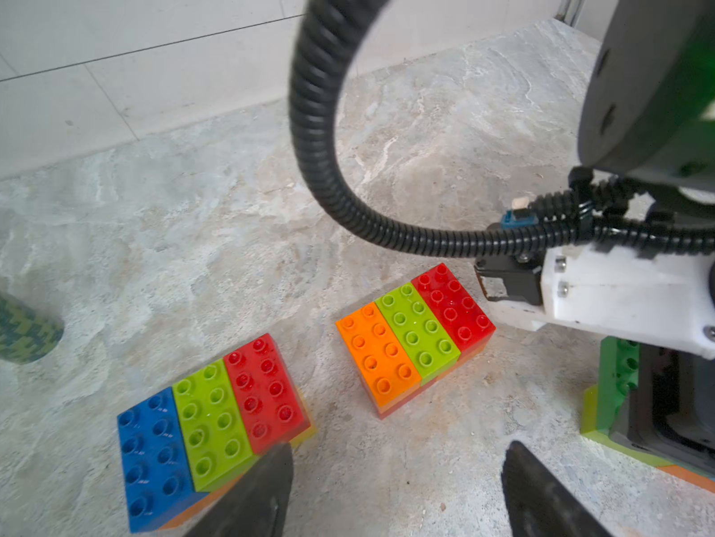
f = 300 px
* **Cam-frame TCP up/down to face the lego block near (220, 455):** Down.
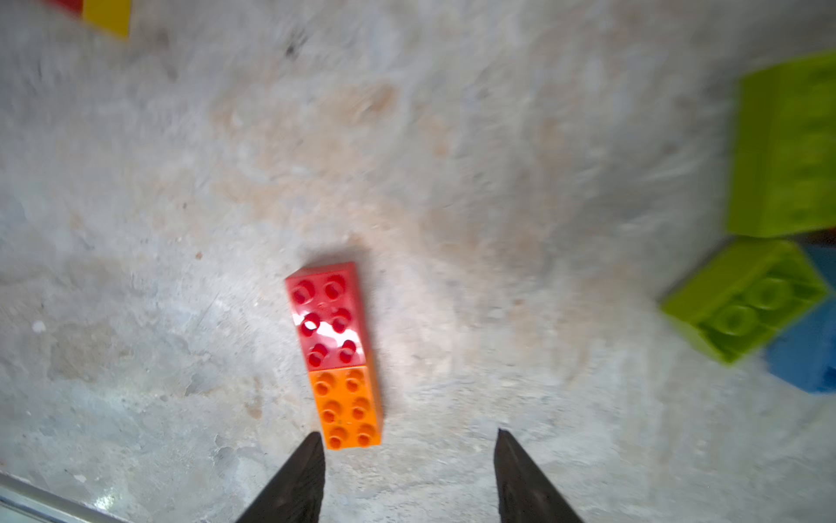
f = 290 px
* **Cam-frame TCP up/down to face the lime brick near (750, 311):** Up.
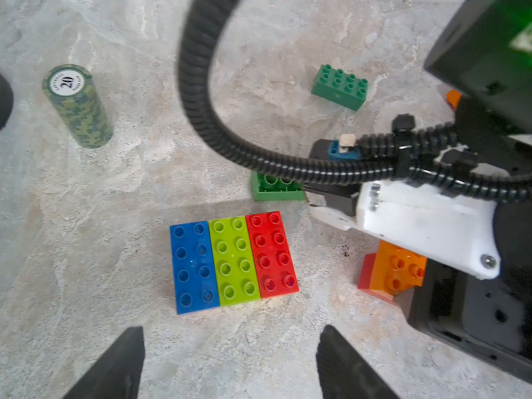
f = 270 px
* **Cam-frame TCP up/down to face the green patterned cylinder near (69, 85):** Up.
